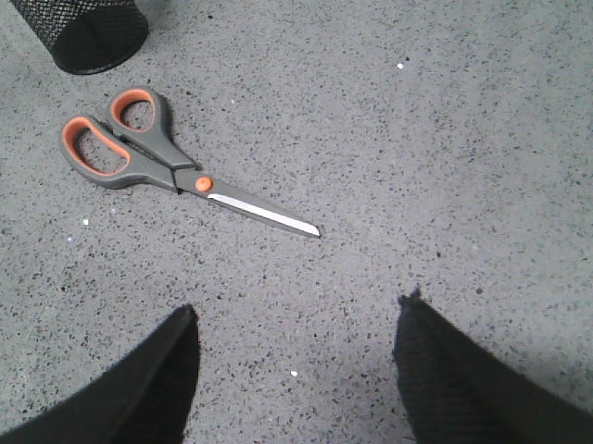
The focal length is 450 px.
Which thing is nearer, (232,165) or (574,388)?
(574,388)

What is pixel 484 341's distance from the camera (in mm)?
221

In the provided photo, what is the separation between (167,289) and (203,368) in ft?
0.169

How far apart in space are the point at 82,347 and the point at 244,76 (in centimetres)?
21.3

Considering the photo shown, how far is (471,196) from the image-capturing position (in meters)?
0.262

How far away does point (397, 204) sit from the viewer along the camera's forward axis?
26.6cm

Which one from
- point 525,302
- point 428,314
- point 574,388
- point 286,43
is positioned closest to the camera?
point 428,314

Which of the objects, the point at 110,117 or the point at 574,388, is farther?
the point at 110,117

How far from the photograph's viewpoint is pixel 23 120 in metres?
0.350

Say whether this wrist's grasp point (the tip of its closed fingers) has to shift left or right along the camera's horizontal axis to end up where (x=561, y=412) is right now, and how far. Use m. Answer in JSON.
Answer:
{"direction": "right", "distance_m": 0.037}

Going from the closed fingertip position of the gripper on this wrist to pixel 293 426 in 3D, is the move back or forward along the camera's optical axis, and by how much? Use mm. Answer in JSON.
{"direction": "forward", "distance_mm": 98}

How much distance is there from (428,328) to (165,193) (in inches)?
9.19

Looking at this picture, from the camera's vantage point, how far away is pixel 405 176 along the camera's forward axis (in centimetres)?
27.6

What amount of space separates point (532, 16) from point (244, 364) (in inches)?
12.16

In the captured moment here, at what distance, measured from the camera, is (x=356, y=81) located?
32.1 cm

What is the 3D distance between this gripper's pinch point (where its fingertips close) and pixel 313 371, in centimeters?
11.9

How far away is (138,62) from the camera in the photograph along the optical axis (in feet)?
1.202

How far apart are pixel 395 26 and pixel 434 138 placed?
0.111 meters

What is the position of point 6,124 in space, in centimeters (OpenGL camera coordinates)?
(-22.5, 6.8, -35.1)

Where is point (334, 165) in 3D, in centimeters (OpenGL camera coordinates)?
(2.2, 3.0, -28.7)

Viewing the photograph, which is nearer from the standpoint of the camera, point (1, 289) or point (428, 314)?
point (428, 314)

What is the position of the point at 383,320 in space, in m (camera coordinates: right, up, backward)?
(0.043, -0.056, -0.234)

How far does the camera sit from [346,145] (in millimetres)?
294

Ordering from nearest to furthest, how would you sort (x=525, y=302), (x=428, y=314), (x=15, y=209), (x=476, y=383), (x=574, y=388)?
1. (x=476, y=383)
2. (x=428, y=314)
3. (x=574, y=388)
4. (x=525, y=302)
5. (x=15, y=209)

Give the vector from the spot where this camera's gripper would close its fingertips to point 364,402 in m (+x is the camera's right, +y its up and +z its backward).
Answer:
(0.030, -0.058, -0.098)

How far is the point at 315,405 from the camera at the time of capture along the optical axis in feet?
0.716

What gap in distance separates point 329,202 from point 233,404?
123 mm
